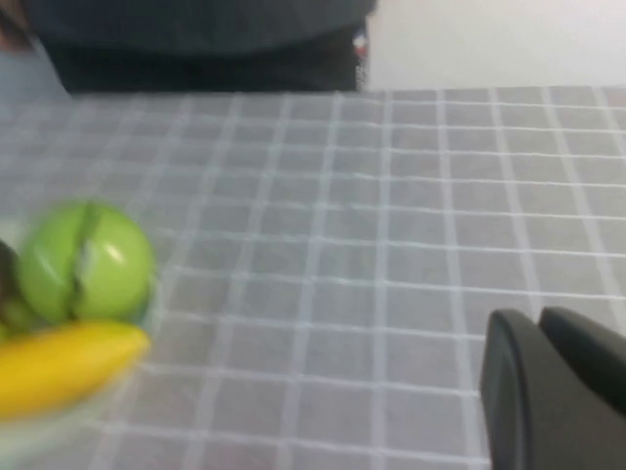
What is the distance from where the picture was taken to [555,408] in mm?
75

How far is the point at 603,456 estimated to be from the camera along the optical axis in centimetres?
6.1

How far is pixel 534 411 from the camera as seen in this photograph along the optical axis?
0.245ft

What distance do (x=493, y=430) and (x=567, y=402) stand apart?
3.9 centimetres

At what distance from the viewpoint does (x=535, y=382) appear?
8.4 centimetres

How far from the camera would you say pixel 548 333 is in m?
0.102

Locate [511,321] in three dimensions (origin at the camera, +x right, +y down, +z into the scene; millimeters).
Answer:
(36, 13, 108)

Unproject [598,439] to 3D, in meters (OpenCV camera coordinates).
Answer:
(0.032, 0.021, 0.066)

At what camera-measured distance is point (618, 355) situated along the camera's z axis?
9.2cm

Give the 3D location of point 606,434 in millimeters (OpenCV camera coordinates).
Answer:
(33, 21, 67)

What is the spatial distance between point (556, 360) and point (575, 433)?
0.025 meters

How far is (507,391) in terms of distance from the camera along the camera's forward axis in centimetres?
10.3

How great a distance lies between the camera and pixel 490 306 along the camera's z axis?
379 mm

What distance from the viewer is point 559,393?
0.080m
